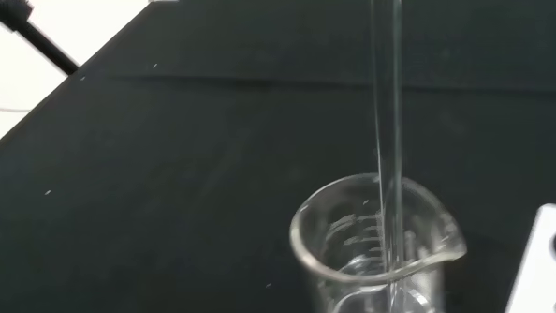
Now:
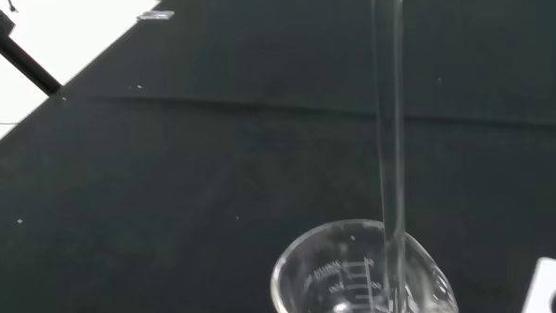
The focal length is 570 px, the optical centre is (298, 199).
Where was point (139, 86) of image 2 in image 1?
[155, 65]
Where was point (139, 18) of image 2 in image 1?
[150, 0]
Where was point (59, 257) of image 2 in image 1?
[87, 225]
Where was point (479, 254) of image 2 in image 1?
[487, 212]
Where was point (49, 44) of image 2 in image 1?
[57, 32]
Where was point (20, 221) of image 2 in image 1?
[48, 194]
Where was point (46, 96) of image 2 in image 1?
[65, 77]
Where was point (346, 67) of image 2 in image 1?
[356, 41]
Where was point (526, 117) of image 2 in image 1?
[531, 84]
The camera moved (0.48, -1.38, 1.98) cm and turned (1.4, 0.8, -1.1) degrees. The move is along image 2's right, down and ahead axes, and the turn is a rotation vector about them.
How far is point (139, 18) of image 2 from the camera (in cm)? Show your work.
In image 1: (150, 0)
Lens distortion: small
Corrected for the turn = (150, 0) rotated by (-1.4, -0.8, 1.1) degrees = (146, 12)
Shift in x = 146 − 139 = 7 px, too small to triangulate
Depth by eye ≈ 71.5 cm
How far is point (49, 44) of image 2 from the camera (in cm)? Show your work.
In image 1: (57, 32)
Lens distortion: small
Corrected for the turn = (57, 32) rotated by (-1.4, -0.8, 1.1) degrees = (52, 41)
Shift in x = 52 − 49 = 3 px, too small to triangulate
Depth by eye ≈ 238.0 cm
